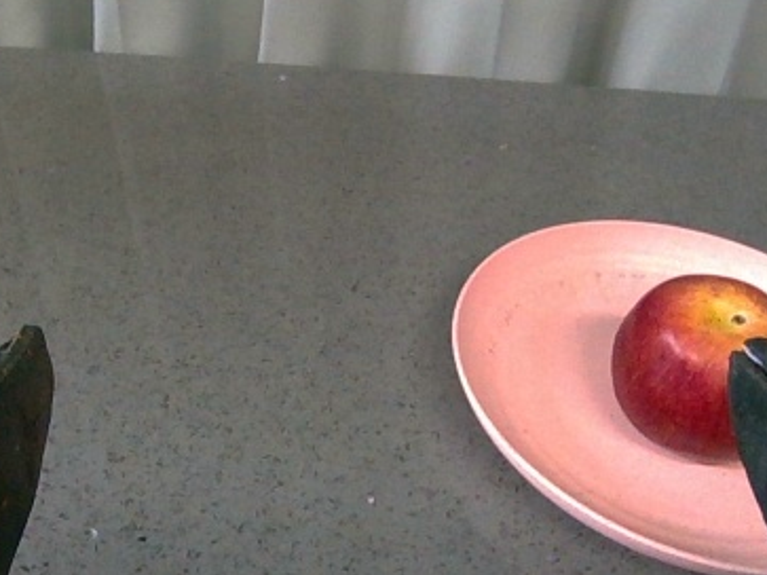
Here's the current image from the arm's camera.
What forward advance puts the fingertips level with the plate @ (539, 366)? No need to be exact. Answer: Approx. 25 centimeters
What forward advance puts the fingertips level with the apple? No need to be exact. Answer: Approx. 20 centimeters
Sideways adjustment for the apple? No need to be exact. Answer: Right 15 centimeters
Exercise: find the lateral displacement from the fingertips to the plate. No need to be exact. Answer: Right 11 centimeters
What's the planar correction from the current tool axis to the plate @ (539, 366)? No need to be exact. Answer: Right 11 centimeters, down 22 centimeters
